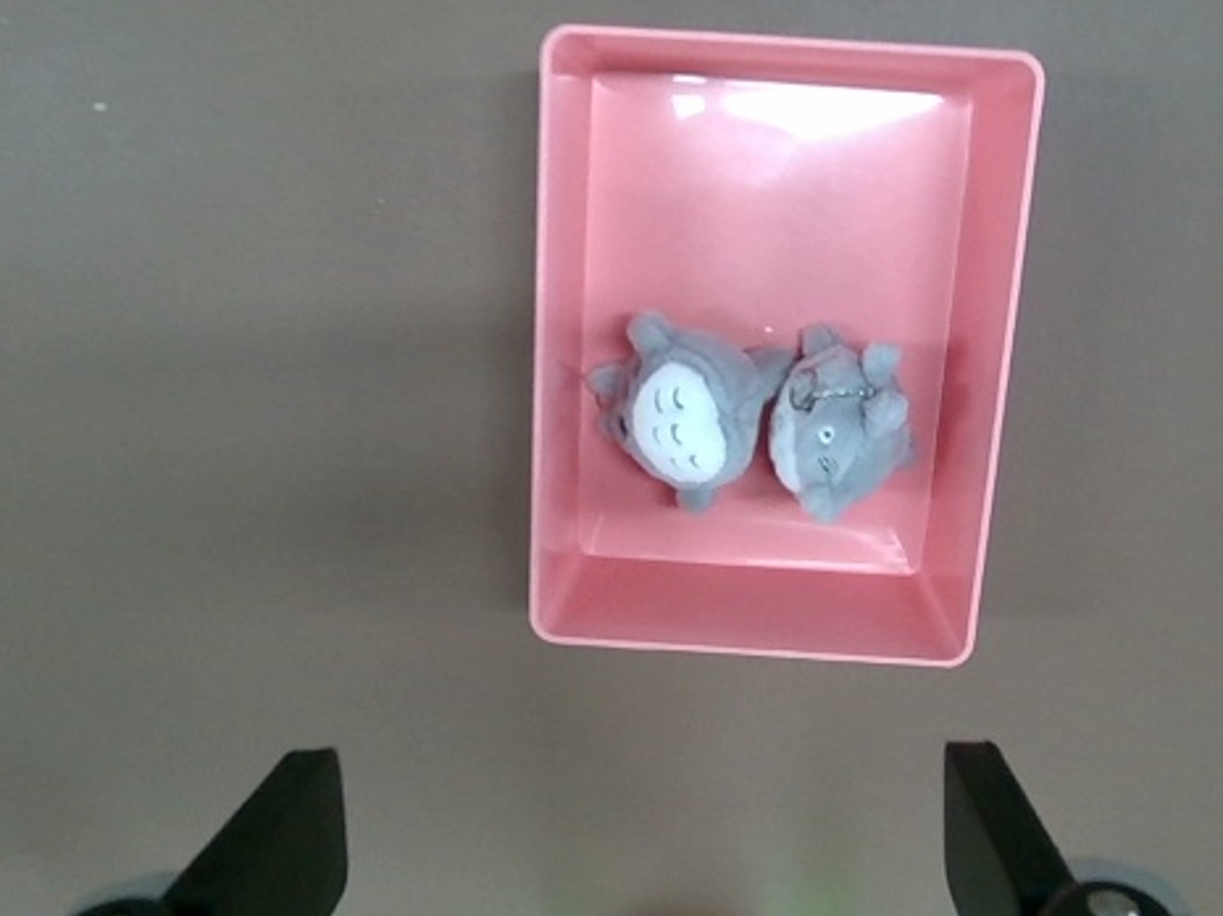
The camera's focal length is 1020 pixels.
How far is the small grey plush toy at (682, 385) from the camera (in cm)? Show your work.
True span ≈ 8.4 cm
Endpoints: (647, 471), (704, 333)
Apparent span = sqrt((704 - 647)^2 + (471 - 333)^2) = 149 px
Distance from the camera = focal length * true span / apparent span = 1020 * 8.4 / 149 = 57.5 cm
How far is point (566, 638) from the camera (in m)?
0.561
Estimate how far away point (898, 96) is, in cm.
58.0
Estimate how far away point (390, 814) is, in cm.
69.7
